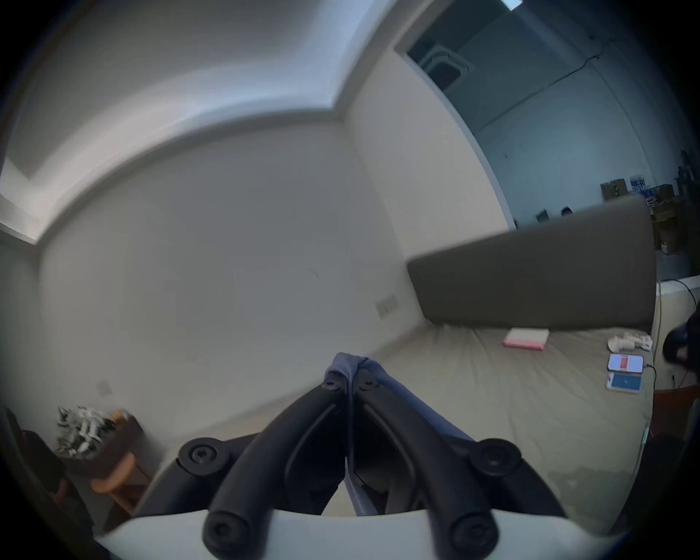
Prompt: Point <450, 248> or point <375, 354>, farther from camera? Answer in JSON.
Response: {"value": "point <375, 354>"}

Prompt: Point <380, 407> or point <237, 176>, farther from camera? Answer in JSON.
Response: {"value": "point <237, 176>"}

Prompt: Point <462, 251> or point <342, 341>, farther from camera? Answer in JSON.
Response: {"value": "point <342, 341>"}

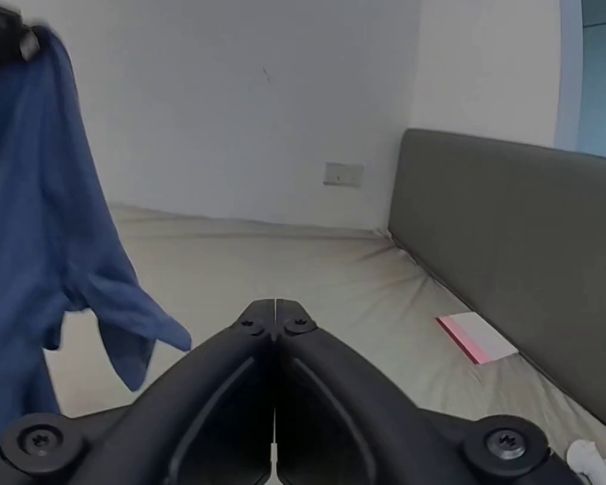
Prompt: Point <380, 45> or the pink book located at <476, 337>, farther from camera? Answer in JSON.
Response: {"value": "point <380, 45>"}

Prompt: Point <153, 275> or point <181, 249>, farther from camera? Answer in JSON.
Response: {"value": "point <181, 249>"}

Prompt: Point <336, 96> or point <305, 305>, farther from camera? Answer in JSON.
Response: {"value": "point <336, 96>"}

